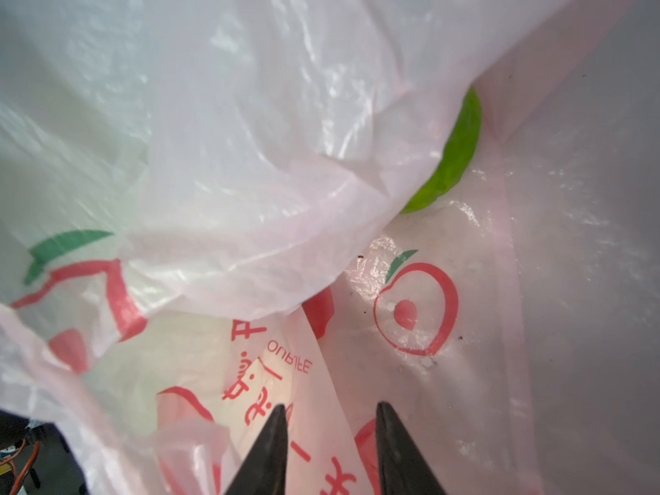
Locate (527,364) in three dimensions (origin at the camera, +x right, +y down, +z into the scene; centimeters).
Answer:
(10.3, 5.7, 14.4)

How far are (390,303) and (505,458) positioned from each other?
9.2 centimetres

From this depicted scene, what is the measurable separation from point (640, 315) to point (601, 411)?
0.047 metres

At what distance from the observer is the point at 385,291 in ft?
0.556

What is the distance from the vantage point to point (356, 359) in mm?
167

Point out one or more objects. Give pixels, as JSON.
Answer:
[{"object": "plastic bag", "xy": [225, 128]}]

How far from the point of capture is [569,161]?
15.2 cm

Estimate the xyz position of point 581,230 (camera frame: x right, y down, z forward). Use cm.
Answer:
(13.1, -0.8, 14.6)

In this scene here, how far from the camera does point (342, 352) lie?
0.557 feet

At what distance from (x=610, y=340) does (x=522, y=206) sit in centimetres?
7.4

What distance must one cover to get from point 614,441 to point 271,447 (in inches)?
6.58

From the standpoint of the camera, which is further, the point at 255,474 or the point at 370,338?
the point at 370,338

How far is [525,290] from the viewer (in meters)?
0.149

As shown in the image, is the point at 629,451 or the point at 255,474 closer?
the point at 255,474

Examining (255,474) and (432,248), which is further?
(432,248)

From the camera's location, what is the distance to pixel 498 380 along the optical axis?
147 millimetres

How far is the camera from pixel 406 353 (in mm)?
161

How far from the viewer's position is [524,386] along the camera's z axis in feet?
0.470
